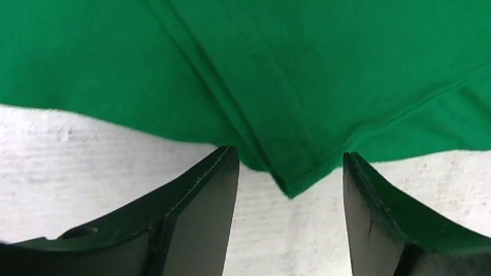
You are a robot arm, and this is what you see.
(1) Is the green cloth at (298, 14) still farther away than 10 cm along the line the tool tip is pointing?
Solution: No
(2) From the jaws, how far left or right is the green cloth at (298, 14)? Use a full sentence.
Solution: The side-to-side move that centers the gripper on the green cloth at (298, 14) is 0.3 cm to the right.
